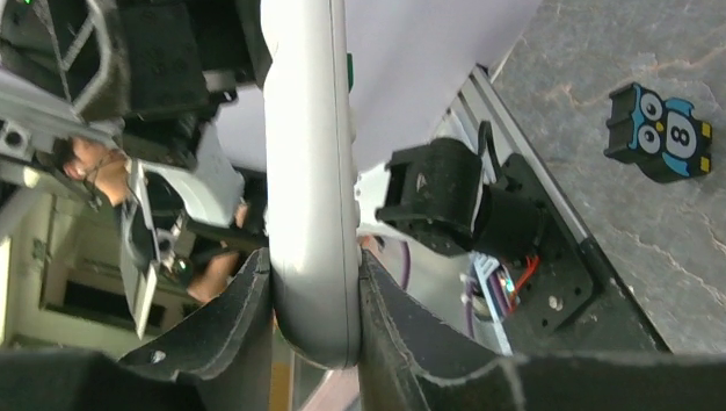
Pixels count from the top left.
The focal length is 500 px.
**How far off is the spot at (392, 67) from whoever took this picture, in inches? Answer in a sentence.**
Along the camera's viewing axis, the spot at (392, 67) is 27.6 inches out.

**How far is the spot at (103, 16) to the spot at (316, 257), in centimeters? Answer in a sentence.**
As the crow flies, the spot at (103, 16) to the spot at (316, 257) is 11.4 centimeters.

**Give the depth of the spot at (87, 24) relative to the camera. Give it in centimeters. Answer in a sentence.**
In this image, the depth of the spot at (87, 24) is roughly 19.8 centimeters.

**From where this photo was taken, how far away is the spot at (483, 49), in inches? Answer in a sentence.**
The spot at (483, 49) has a depth from the camera of 27.2 inches.

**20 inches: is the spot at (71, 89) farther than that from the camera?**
no

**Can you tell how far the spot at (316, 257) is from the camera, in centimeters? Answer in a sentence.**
The spot at (316, 257) sits 11.9 centimeters from the camera.

